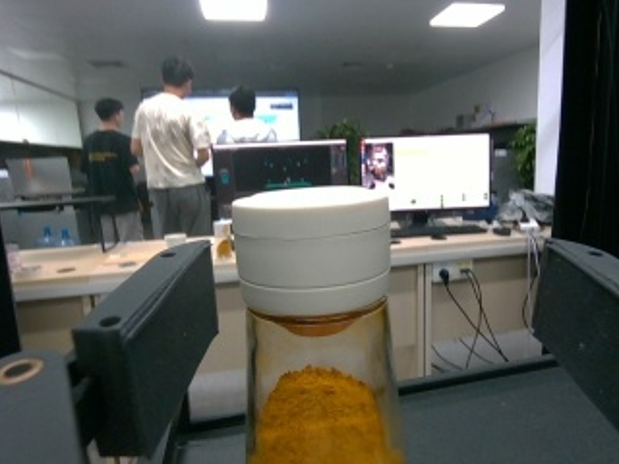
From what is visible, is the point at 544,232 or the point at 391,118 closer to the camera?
the point at 544,232

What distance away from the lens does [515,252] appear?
1462 mm

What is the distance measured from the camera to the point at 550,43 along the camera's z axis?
6.821 feet

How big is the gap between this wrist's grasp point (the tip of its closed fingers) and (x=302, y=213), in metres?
0.024

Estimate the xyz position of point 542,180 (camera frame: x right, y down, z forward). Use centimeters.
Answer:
(125.0, -27.5, 215.5)

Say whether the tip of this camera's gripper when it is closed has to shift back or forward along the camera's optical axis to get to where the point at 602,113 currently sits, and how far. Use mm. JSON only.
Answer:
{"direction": "forward", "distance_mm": 925}

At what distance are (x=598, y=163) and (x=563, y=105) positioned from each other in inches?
7.27

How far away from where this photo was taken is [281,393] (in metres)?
0.128

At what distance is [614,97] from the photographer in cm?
100.8

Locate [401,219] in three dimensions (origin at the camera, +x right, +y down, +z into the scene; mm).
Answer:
(403, -54, 1812)

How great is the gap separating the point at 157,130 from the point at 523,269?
216.0 cm

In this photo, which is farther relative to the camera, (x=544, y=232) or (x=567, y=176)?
(x=544, y=232)

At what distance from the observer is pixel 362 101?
5786 mm

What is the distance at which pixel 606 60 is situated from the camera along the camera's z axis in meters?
1.007

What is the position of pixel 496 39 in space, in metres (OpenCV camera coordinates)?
(2.065, -2.130, 4.482)

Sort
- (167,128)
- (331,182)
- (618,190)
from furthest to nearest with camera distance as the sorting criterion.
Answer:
(167,128) > (331,182) > (618,190)

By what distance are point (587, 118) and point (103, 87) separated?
600.1 cm

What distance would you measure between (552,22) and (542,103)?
0.403 meters

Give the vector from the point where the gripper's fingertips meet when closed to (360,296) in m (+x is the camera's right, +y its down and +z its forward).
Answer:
(-0.003, 0.012, 0.012)

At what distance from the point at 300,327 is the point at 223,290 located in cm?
130.5

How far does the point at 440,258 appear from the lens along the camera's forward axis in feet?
4.700

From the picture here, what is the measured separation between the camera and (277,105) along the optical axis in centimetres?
515.7

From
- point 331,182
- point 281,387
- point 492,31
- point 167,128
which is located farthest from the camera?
point 492,31

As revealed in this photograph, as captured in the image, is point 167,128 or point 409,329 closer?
point 409,329

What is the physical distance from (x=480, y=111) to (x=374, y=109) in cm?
142.3

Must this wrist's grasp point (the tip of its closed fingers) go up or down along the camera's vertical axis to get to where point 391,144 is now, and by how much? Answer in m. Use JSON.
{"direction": "up", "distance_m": 0.369}

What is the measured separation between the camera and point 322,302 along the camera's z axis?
12.1 cm
